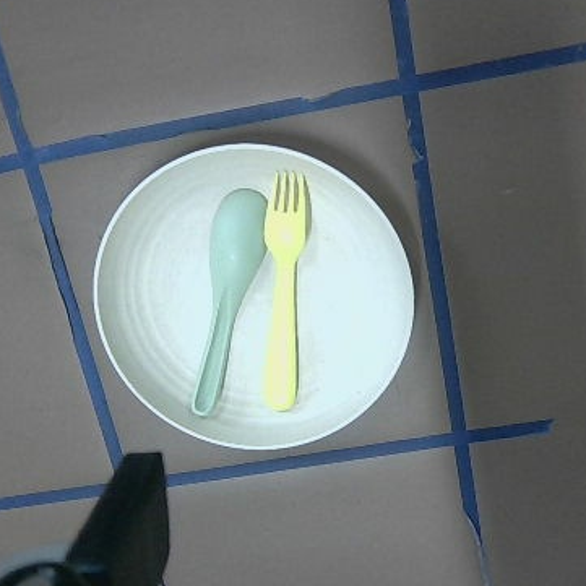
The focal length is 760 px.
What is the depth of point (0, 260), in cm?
49.3
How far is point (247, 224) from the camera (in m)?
0.466
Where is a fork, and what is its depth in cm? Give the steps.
Location: (283, 302)
Edge pixels: (285, 411), (287, 172)
Span in pixels = sqrt((287 - 285)^2 + (411 - 172)^2) = 239 px
Real span: about 15.5 cm
Distance = focal length * real span / span in pixels = 760 * 15.5 / 239 = 49.3 cm
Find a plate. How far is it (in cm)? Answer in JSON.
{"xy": [348, 330], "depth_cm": 49.3}
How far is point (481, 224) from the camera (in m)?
0.474
